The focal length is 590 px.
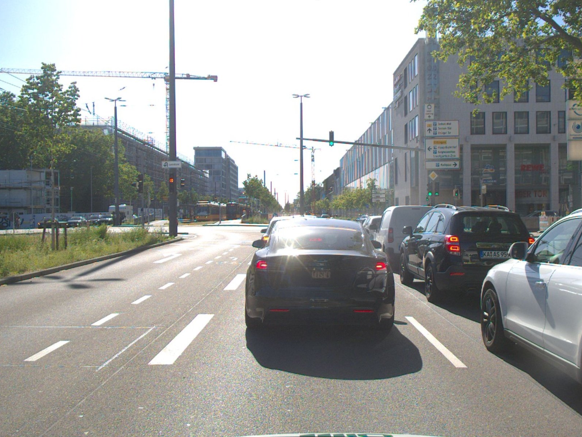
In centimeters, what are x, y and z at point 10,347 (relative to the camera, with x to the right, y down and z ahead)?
(-313, 137, 669)

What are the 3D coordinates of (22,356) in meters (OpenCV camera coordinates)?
(-2.86, 1.40, 6.39)

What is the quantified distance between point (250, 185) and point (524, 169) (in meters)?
33.3

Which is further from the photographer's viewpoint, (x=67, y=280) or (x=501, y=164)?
(x=501, y=164)

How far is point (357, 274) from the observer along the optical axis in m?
7.10

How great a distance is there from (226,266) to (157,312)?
793 centimetres

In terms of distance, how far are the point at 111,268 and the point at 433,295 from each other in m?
9.21

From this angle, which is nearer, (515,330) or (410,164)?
(515,330)

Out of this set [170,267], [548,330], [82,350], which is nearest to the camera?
[548,330]

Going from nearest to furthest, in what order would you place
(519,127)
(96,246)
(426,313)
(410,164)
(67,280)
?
(426,313)
(67,280)
(96,246)
(519,127)
(410,164)

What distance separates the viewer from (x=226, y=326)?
8095mm

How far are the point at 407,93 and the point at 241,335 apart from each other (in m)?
72.5

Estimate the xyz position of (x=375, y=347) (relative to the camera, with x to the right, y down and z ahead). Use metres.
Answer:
(0.99, 1.44, 6.84)

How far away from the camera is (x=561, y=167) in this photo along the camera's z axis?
233 ft

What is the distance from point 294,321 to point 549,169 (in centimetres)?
6851

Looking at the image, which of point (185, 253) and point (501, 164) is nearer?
point (185, 253)

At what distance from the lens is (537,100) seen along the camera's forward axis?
224 feet

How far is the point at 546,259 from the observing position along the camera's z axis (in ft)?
19.2

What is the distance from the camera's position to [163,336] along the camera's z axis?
7.41m

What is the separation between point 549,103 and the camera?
6770 cm

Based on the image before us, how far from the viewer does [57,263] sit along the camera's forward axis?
15575mm

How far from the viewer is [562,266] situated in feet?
17.3

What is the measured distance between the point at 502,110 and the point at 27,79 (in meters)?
59.9
